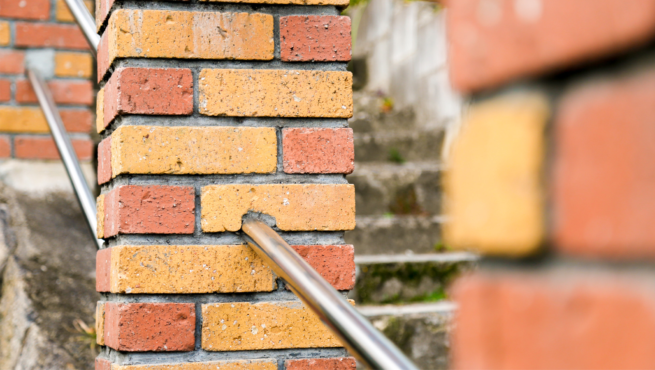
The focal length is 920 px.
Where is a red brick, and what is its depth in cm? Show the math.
Position in the image: (149, 210)
Edge pixels: (105, 212), (194, 208)
Size in the image = √((194 − 105)² + (212 − 208)²) = 89 px
Real size ≈ 13.7 cm
Depth = focal length × real size ÷ size in the image = 920 × 13.7 ÷ 89 = 141.6 cm
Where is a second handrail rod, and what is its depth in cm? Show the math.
Position in the image: (65, 151)
Edge pixels: (29, 67), (101, 245)
Size in the image = √((101 − 29)² + (245 − 67)²) = 192 px
Real size ≈ 40.3 cm
Depth = focal length × real size ÷ size in the image = 920 × 40.3 ÷ 192 = 193.1 cm
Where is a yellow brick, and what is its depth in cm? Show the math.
Position in the image: (192, 149)
Edge pixels: (111, 151), (276, 149)
Size in the image = √((276 − 111)² + (151 − 149)²) = 165 px
Real size ≈ 25.7 cm
Depth = focal length × real size ÷ size in the image = 920 × 25.7 ÷ 165 = 143.3 cm
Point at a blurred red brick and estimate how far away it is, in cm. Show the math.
Position in the image: (48, 147)
Edge pixels: (14, 146), (92, 150)
Size in the image = √((92 − 14)² + (150 − 146)²) = 78 px
Real size ≈ 20.1 cm
Depth = focal length × real size ÷ size in the image = 920 × 20.1 ÷ 78 = 237.1 cm
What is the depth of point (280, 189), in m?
1.448
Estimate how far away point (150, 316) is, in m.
1.397
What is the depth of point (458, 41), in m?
0.829
